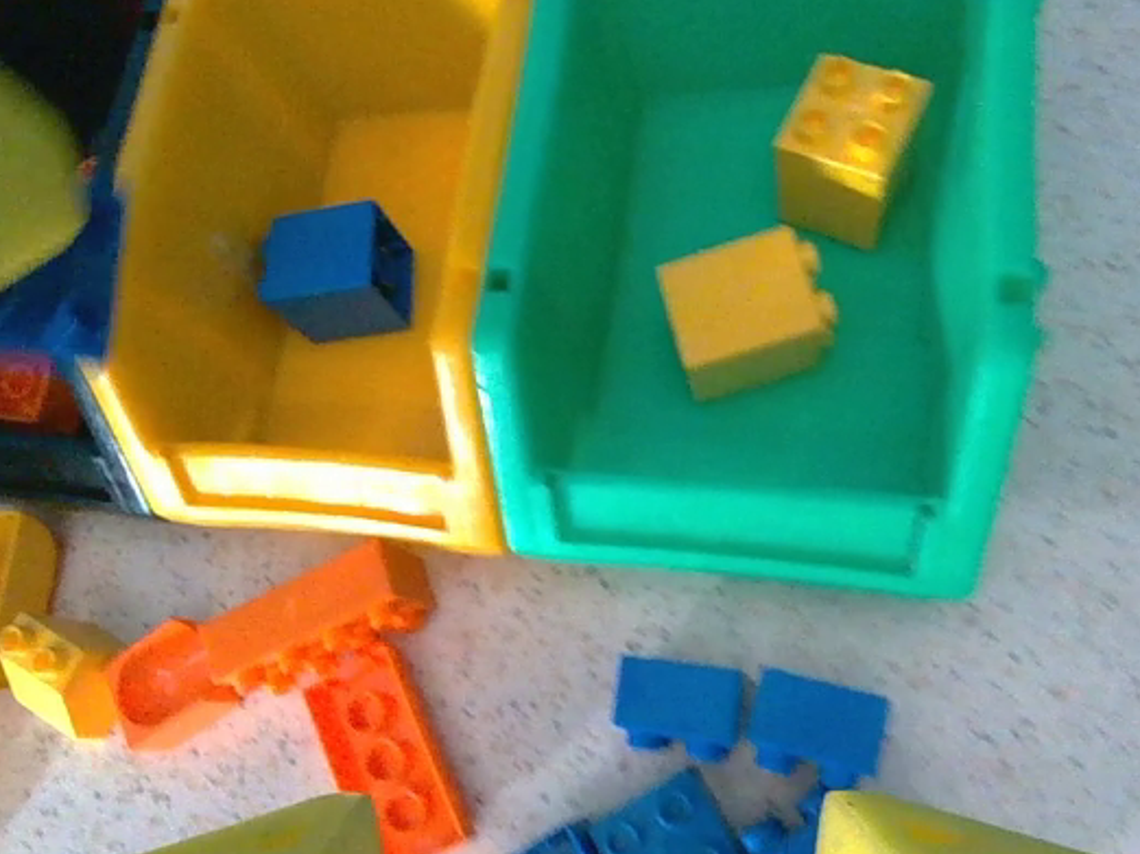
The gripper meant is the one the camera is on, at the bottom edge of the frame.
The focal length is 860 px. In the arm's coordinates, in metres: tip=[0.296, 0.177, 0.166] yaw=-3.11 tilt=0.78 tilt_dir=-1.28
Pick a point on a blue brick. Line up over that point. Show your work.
Blue brick: at (671, 702)
Going straight down, the gripper lands at: (735, 796)
Error right in the picture ≈ -0.012 m
Error up in the picture ≈ 0.024 m
Picture right, in the arm's axes = (cos(yaw), sin(yaw)) = (cos(-3.11), sin(-3.11)) = (-1.000, -0.032)
Picture up, in the arm's axes = (-sin(yaw), cos(yaw)) = (0.032, -1.000)
Move = error right × picture right + error up × picture up = -0.012 × (-1.000, -0.032) + 0.024 × (0.032, -1.000) = (0.013, -0.024) m
New position = tip + move = (0.296, 0.177) + (0.013, -0.024) = (0.309, 0.153) m
Distance to move = √(0.013² + (-0.024)²) = 0.027 m
Lined up to begin with (within 0.02 m)? 0.027 ≥ 0.02, so no
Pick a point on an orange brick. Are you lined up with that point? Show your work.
Orange brick: at (370, 717)
Going straight down, the gripper lands at: (735, 796)
Error right in the picture ≈ -0.109 m
Error up in the picture ≈ 0.023 m
Picture right, in the arm's axes = (cos(yaw), sin(yaw)) = (cos(-3.11), sin(-3.11)) = (-1.000, -0.032)
Picture up, in the arm's axes = (-sin(yaw), cos(yaw)) = (0.032, -1.000)
Move = error right × picture right + error up × picture up = -0.109 × (-1.000, -0.032) + 0.023 × (0.032, -1.000) = (0.110, -0.020) m
New position = tip + move = (0.296, 0.177) + (0.110, -0.020) = (0.406, 0.157) m
Distance to move = √(0.110² + (-0.020)²) = 0.112 m
Lined up (within 0.02 m)? 0.112 ≥ 0.02, so no
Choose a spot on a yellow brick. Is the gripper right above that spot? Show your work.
Yellow brick: at (846, 134)
Going straight down, the gripper lands at: (735, 796)
Error right in the picture ≈ 0.044 m
Error up in the picture ≈ 0.173 m
Picture right, in the arm's axes = (cos(yaw), sin(yaw)) = (cos(-3.11), sin(-3.11)) = (-1.000, -0.032)
Picture up, in the arm's axes = (-sin(yaw), cos(yaw)) = (0.032, -1.000)
Move = error right × picture right + error up × picture up = 0.044 × (-1.000, -0.032) + 0.173 × (0.032, -1.000) = (-0.038, -0.174) m
New position = tip + move = (0.296, 0.177) + (-0.038, -0.174) = (0.258, 0.003) m
Distance to move = √((-0.038)² + (-0.174)²) = 0.178 m
Lined up (within 0.02 m)? 0.178 ≥ 0.02, so no
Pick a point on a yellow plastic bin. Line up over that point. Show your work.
Yellow plastic bin: at (302, 97)
Going straight down, the gripper lands at: (735, 796)
Error right in the picture ≈ -0.138 m
Error up in the picture ≈ 0.241 m
Picture right, in the arm's axes = (cos(yaw), sin(yaw)) = (cos(-3.11), sin(-3.11)) = (-1.000, -0.032)
Picture up, in the arm's axes = (-sin(yaw), cos(yaw)) = (0.032, -1.000)
Move = error right × picture right + error up × picture up = -0.138 × (-1.000, -0.032) + 0.241 × (0.032, -1.000) = (0.146, -0.237) m
New position = tip + move = (0.296, 0.177) + (0.146, -0.237) = (0.442, -0.060) m
Distance to move = √(0.146² + (-0.237)²) = 0.278 m
Lined up to begin with (within 0.02 m)? 0.278 ≥ 0.02, so no
